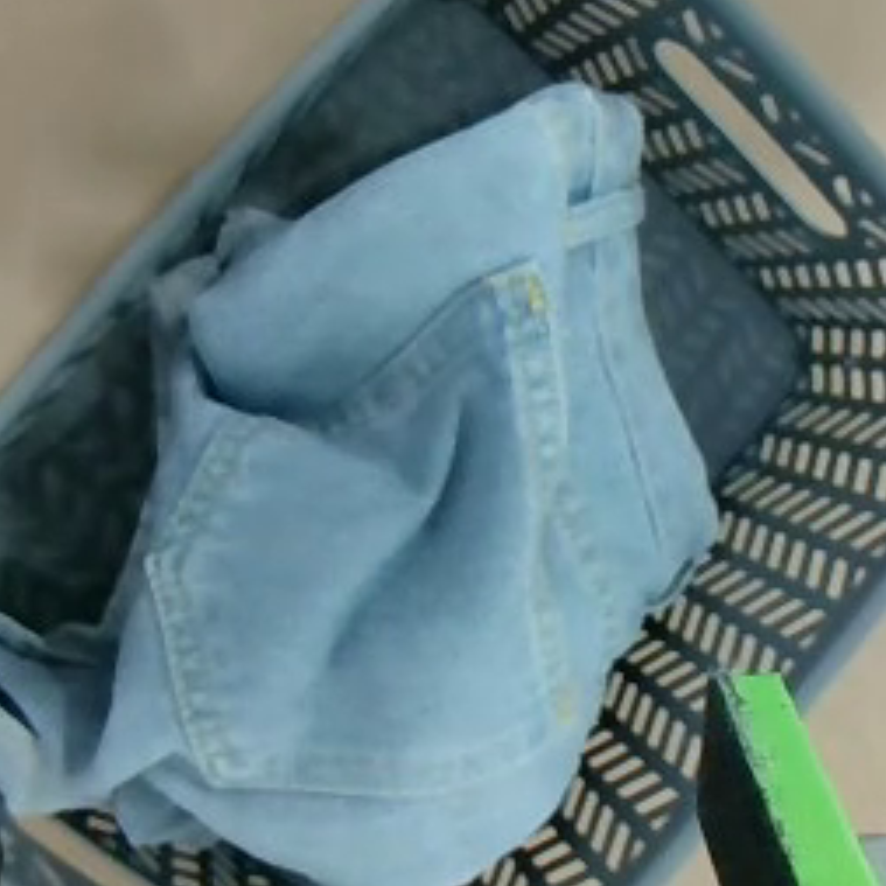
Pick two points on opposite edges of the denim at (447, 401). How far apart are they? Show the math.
Real size ≈ 26.0 cm
Edges: (166, 843), (633, 111)
Size in the image = √((633 - 166)² + (843 - 111)²) = 868 px
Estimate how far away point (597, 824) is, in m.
0.372
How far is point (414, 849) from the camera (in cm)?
32.3
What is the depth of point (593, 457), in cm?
36.0
